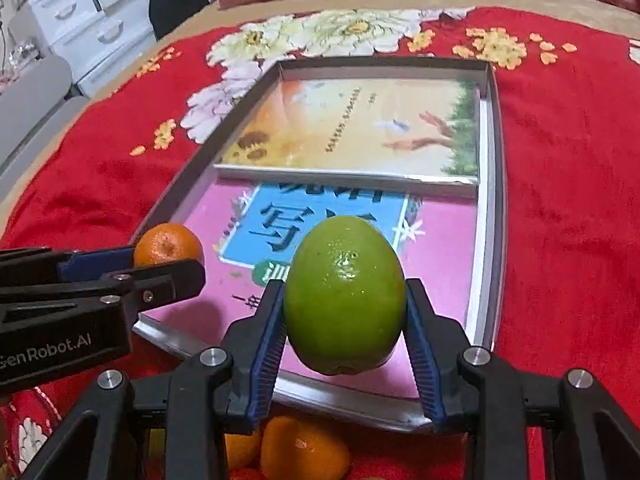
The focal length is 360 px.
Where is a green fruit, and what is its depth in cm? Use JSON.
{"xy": [345, 281], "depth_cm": 10.0}
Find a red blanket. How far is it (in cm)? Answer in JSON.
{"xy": [631, 208], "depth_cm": 18.2}
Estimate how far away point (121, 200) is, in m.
0.299
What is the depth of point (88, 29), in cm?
101.4
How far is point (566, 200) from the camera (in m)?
0.201
